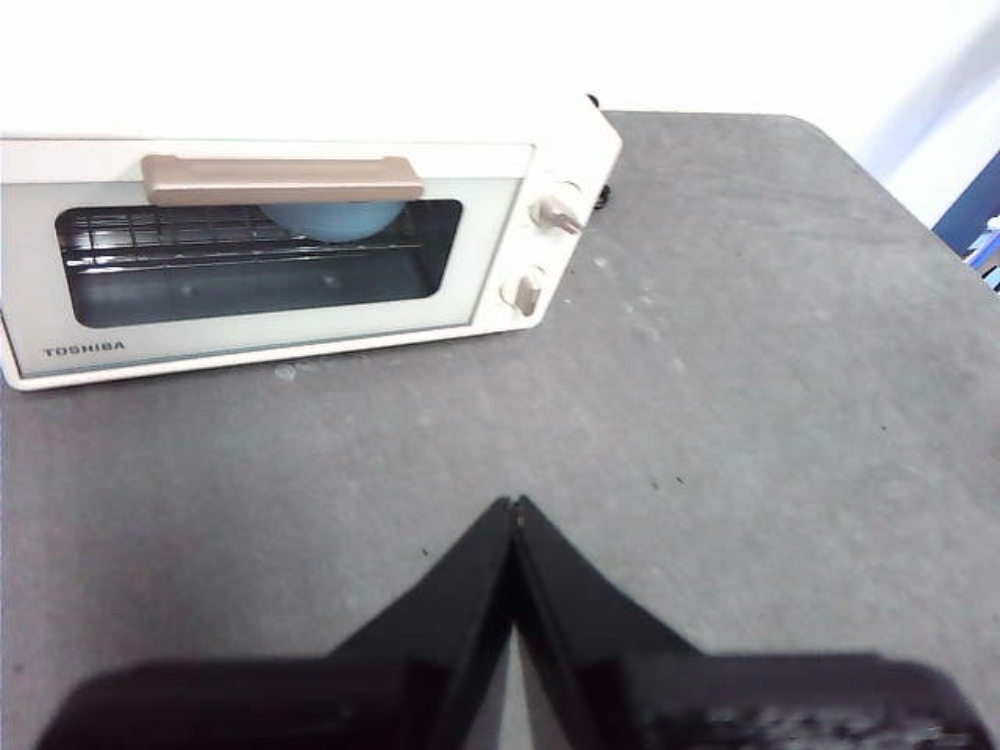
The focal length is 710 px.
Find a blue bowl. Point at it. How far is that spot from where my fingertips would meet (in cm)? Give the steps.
Where the fingertips would meet: at (517, 546), depth ~ 12.3 cm
Blue bowl: at (328, 222), depth ~ 43.5 cm
Ahead = object depth - fingertip depth = 43.5 - 12.3 = 31.2 cm
Right of the fingertips ~ -11.3 cm
Down from the fingertips ~ -12.4 cm
Distance = sqrt(ahead**2 + right**2 + down**2) = sqrt(31.2**2 + (-11.3)**2 + (-12.4)**2) = 35.4 cm
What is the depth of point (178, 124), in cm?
33.2
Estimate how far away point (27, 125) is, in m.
0.30
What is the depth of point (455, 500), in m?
0.49
